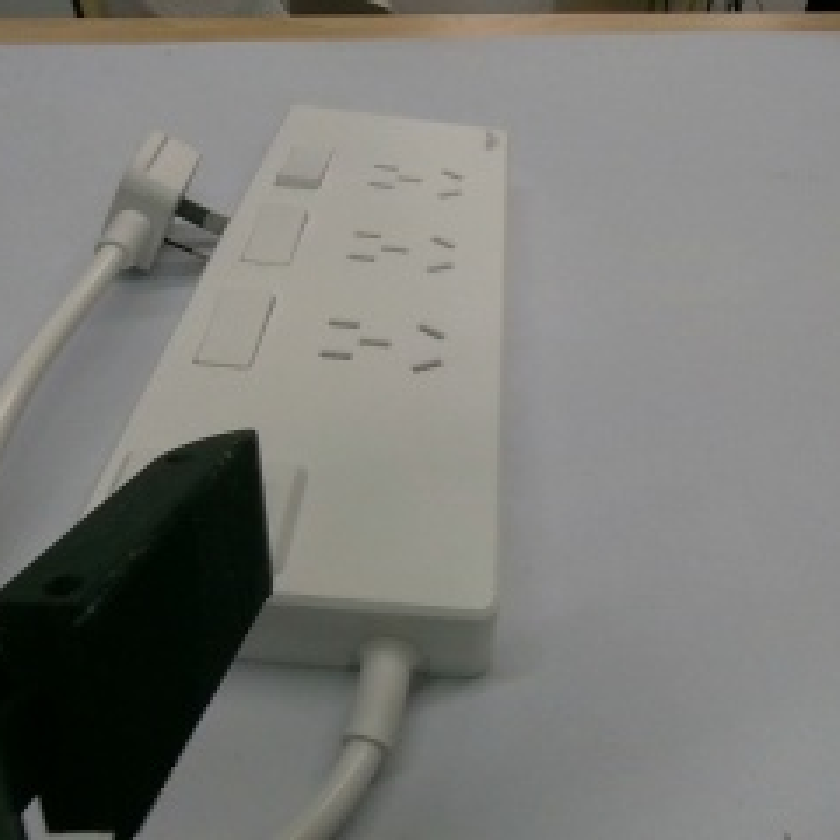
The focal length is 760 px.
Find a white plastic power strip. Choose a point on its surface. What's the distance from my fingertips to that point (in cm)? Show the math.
Where the fingertips would meet: at (565, 470), depth ≈ 11.4 cm
White plastic power strip: at (334, 351), depth ≈ 19.7 cm
Forward = object depth - fingertip depth = 19.7 - 11.4 = 8.3 cm
Right of the fingertips ≈ -5.3 cm
Down from the fingertips ≈ -2.5 cm
Distance = sqrt(forward^2 + right^2 + down^2) = sqrt(8.3^2 + (-5.3)^2 + (-2.5)^2) = 10.2 cm
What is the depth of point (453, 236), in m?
0.241
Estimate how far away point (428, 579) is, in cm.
15.4
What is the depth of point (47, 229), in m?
0.258
